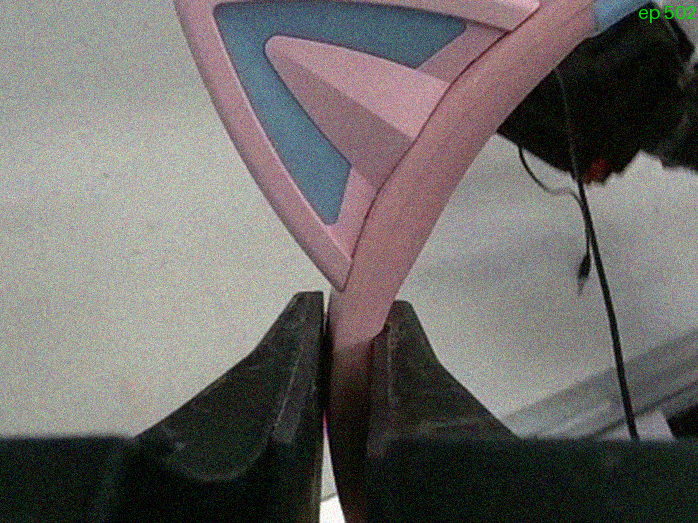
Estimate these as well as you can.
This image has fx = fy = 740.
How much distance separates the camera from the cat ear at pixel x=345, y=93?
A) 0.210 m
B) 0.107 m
B
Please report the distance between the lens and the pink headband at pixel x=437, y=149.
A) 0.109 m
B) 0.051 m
A
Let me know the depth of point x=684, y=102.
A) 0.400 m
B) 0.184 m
A
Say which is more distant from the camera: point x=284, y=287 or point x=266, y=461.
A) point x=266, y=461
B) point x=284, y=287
B
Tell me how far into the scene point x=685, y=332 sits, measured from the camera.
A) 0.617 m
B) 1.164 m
A
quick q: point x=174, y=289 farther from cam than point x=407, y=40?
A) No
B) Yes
B
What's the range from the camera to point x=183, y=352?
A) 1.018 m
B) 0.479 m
B
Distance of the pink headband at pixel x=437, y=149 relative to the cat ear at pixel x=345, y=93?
0.016 m
